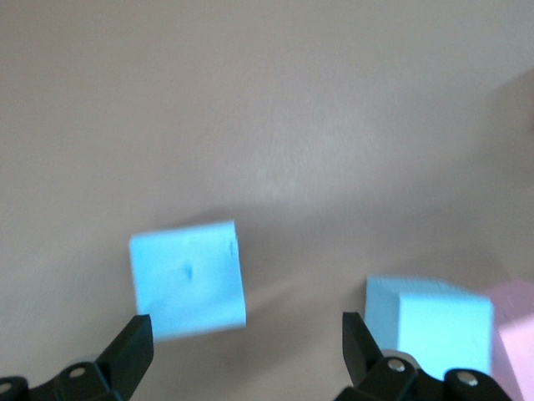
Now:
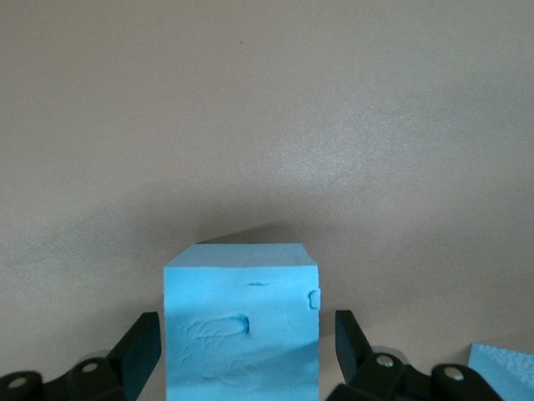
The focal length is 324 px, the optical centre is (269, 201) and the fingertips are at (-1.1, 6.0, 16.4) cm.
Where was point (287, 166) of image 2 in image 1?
[217, 166]
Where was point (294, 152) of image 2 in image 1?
[220, 155]
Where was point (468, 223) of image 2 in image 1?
[355, 191]
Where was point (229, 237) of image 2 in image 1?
[179, 223]
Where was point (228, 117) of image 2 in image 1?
[168, 135]
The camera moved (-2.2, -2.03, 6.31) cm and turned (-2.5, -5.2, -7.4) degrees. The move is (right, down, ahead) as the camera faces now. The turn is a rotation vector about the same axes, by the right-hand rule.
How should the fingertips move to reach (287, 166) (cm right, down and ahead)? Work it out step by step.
Same point in image 1: (217, 166)
Lens distortion: small
With the camera's turn undone = (217, 166) rotated by (2.5, 5.2, 7.4) degrees = (252, 148)
Parallax in x = 252 - 287 = -35 px
Pixels from centre = 252 - 269 = -17 px
Depth = (focal length · move right - pixels from centre · move ahead) / parallax = (324 · (-2.2) - (-17) · 6.31) / (-35) = (-712.8 - (-107.27)) / (-35) = -605.53 / (-35) = 17.3 cm
Right of the camera = (x - centre x) · depth / focal length = (287 - 269) · 17.3 / 324 = 1.0 cm
Down from the camera = (y - centre y) · depth / focal length = (166 - 201) · 17.3 / 324 = -1.9 cm
Offset = (right, down, depth) - fingertips = (1.0, -1.9, 17.3) - (-1.1, 6.0, 16.4) = (2.1, -7.9, 0.9) cm
Is that point where the fingertips would close? no
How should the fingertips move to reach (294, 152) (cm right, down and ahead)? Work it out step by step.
Same point in image 1: (220, 155)
Lens distortion: small
With the camera's turn undone = (220, 155) rotated by (2.5, 5.2, 7.4) degrees = (257, 137)
Parallax in x = 257 - 294 = -37 px
Pixels from centre = 257 - 269 = -12 px
Depth = (focal length · move right - pixels from centre · move ahead) / parallax = (324 · (-2.2) - (-12) · 6.31) / (-37) = (-712.8 - (-75.72)) / (-37) = -637.08 / (-37) = 17.2 cm
Right of the camera = (x - centre x) · depth / focal length = (294 - 269) · 17.2 / 324 = 1.3 cm
Down from the camera = (y - centre y) · depth / focal length = (152 - 201) · 17.2 / 324 = -2.6 cm
Offset = (right, down, depth) - fingertips = (1.3, -2.6, 17.2) - (-1.1, 6.0, 16.4) = (2.4, -8.6, 0.8) cm
Is that point where the fingertips would close? no
